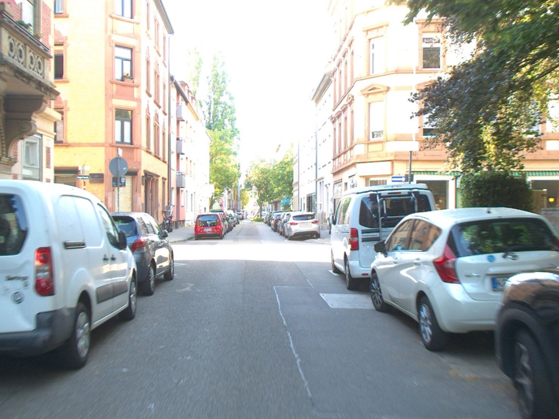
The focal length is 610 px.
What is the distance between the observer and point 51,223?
5388mm

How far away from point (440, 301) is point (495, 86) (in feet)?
18.7

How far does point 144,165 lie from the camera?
34551 millimetres

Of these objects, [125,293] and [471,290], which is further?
[125,293]

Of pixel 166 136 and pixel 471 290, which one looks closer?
pixel 471 290

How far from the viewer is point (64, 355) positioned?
5.79 meters

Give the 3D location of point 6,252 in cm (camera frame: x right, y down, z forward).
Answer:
(-236, 36, 523)

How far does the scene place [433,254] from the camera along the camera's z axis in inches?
280

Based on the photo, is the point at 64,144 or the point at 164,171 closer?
the point at 64,144

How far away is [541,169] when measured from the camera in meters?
31.2

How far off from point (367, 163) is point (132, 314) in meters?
25.2

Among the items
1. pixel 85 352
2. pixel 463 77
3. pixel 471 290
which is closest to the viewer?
pixel 85 352

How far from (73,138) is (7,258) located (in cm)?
2887

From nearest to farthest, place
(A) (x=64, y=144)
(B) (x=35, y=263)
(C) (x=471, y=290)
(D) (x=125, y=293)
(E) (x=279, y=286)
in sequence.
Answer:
(B) (x=35, y=263)
(C) (x=471, y=290)
(D) (x=125, y=293)
(E) (x=279, y=286)
(A) (x=64, y=144)

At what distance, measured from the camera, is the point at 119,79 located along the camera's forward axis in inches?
1461

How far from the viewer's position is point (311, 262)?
18.1 m

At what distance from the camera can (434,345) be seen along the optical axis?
6.88m

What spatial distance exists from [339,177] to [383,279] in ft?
104

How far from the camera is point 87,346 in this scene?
601 centimetres

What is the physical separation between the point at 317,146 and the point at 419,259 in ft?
153

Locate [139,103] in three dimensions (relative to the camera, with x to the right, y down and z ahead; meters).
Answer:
(-7.75, -5.59, 33.62)

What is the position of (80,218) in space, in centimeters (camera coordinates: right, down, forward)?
(-208, 9, 633)

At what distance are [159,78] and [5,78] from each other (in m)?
28.9
